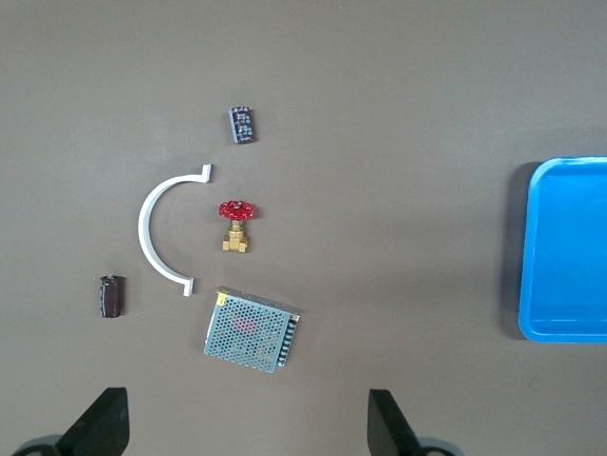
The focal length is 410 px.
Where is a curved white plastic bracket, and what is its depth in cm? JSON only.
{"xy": [145, 215], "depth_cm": 60.7}
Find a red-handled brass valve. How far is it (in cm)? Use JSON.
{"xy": [239, 211], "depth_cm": 57.5}
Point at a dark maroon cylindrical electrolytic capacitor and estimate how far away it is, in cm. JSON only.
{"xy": [113, 286], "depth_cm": 62.2}
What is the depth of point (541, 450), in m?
0.65
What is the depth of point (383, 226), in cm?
60.6
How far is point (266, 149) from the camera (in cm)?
59.8
